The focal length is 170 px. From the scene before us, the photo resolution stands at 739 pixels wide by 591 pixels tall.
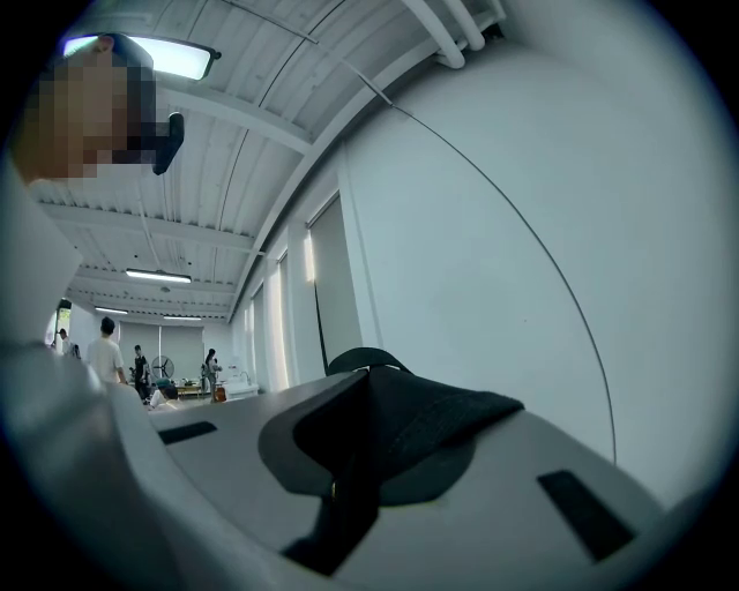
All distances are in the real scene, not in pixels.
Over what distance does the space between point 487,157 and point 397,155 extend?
0.485 metres

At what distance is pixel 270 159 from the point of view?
134.1 cm

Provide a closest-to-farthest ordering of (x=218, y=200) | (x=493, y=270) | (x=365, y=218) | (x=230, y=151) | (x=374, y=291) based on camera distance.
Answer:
(x=493, y=270) < (x=374, y=291) < (x=365, y=218) < (x=230, y=151) < (x=218, y=200)

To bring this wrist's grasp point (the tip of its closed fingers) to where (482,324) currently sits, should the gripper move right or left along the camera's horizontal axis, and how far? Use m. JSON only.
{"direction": "right", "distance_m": 0.365}

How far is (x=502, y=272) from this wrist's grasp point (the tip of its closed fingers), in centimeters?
56.0

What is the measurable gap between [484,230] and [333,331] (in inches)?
50.02

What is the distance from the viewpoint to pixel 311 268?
1728 mm

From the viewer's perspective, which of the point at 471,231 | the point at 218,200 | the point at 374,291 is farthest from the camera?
the point at 218,200

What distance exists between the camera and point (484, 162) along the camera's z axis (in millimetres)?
504

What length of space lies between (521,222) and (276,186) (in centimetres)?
217.1

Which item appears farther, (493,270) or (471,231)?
(471,231)

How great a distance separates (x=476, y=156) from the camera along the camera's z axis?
0.525 metres

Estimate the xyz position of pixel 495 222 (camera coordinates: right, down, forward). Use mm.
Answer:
(415, -217, 485)

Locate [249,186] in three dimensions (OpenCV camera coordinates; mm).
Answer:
(-1343, -1127, 1546)

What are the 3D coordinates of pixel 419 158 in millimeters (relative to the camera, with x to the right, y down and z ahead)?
(235, -620, 709)

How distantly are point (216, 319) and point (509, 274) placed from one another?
6127 millimetres

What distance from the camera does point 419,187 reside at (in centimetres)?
70.0

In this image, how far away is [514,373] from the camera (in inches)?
16.02

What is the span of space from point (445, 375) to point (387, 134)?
4.343 feet

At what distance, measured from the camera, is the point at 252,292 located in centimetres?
325.4

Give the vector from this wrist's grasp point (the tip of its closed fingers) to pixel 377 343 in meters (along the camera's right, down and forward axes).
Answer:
(0.035, 0.201, 0.663)

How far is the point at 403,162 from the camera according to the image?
2.536 ft

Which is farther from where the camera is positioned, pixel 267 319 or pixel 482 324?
pixel 267 319

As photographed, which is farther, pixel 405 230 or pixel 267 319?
pixel 267 319

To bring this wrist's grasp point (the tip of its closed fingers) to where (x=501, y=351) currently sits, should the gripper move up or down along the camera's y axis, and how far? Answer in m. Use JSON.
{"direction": "down", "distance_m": 0.144}

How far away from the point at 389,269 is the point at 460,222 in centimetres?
35.5

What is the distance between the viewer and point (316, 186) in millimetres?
1440
